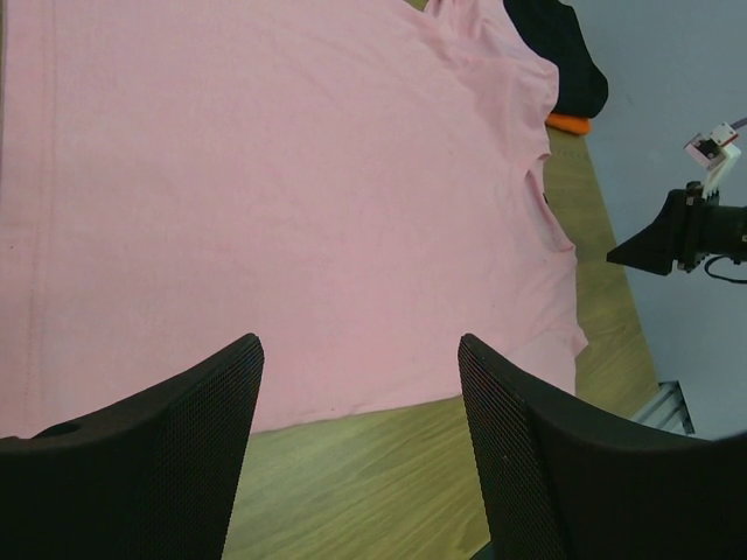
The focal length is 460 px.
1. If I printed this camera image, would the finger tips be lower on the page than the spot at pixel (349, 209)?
yes
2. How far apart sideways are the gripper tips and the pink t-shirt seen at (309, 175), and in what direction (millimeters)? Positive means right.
-49
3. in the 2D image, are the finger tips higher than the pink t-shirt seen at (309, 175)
no
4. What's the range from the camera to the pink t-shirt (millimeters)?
379
